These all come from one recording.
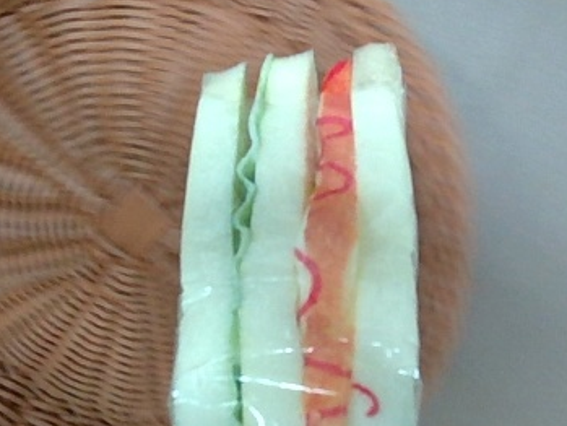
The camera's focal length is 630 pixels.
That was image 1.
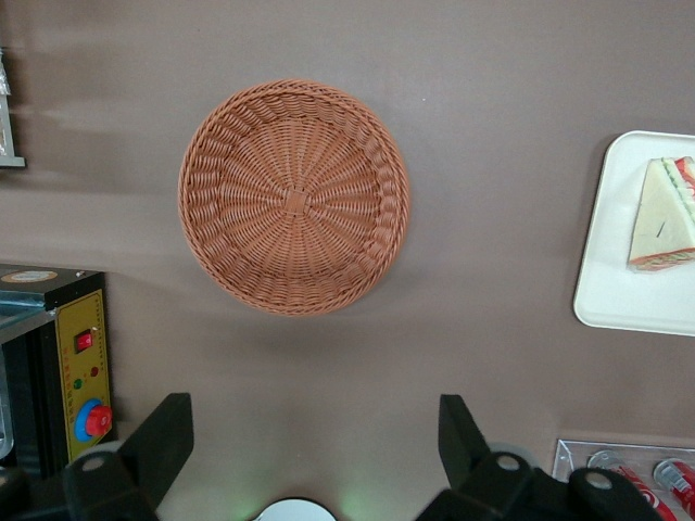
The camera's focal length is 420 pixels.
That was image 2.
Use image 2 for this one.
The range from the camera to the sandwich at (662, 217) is 512 mm.
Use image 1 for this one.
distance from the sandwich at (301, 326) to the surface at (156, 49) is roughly 203 mm
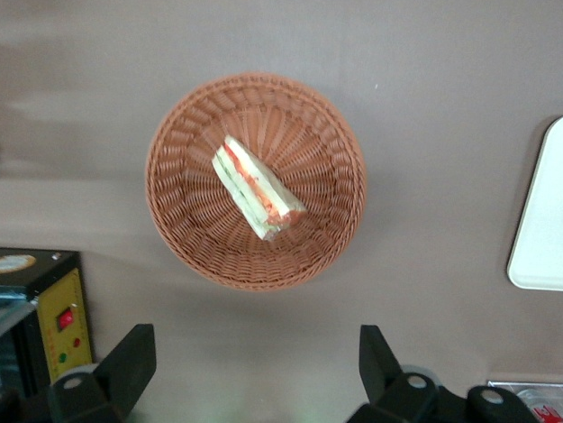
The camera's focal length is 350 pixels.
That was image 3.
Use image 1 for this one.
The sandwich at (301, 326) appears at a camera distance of 120 mm.
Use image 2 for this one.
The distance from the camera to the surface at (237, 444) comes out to 672 mm.
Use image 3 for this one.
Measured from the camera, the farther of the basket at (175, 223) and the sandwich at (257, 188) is the basket.
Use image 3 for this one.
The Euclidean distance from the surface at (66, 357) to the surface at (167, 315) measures 155 mm.
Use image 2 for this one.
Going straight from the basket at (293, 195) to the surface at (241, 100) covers 134 mm.
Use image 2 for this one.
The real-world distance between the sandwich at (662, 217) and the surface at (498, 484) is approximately 554 mm.
